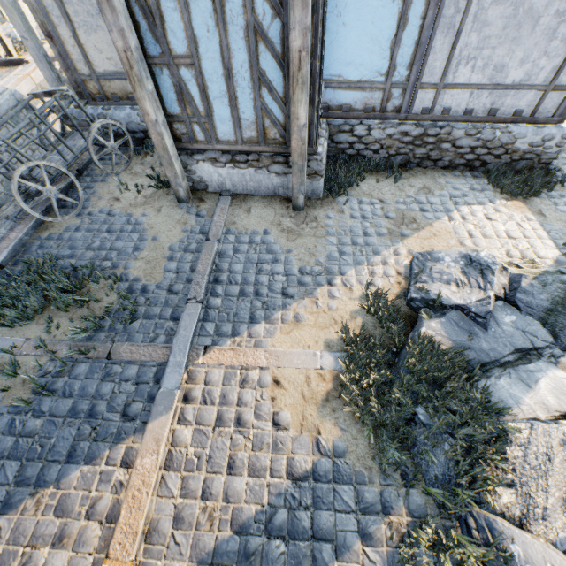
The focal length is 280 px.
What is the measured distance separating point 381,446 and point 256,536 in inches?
65.4

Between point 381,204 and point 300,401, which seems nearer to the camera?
point 300,401

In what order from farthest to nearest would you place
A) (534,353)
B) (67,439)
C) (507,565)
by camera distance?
(534,353) → (67,439) → (507,565)

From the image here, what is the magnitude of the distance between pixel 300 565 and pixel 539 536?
2.42 m

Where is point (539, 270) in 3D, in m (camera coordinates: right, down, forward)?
(3.90, -0.19, 4.30)

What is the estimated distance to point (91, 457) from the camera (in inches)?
136

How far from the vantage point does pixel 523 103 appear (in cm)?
570

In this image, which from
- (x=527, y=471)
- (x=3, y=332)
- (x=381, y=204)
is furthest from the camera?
(x=381, y=204)

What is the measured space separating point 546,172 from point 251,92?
22.0 feet

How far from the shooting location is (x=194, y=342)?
170 inches

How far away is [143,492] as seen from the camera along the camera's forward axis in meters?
3.19

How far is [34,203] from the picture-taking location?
5.65m

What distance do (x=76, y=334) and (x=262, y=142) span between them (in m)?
4.61

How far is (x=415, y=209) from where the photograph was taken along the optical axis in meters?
5.98

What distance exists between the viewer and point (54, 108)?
7.39m

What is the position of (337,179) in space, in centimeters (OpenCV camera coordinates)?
(122, -230, 633)

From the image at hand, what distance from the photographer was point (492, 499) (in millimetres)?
2895

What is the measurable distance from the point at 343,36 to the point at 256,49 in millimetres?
2062

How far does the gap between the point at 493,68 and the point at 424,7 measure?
1.77 metres

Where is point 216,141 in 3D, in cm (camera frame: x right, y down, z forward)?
(-133, -283, 564)

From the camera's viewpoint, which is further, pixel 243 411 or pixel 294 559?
pixel 243 411

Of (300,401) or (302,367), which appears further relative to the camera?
(302,367)

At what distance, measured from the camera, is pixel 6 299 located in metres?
4.75
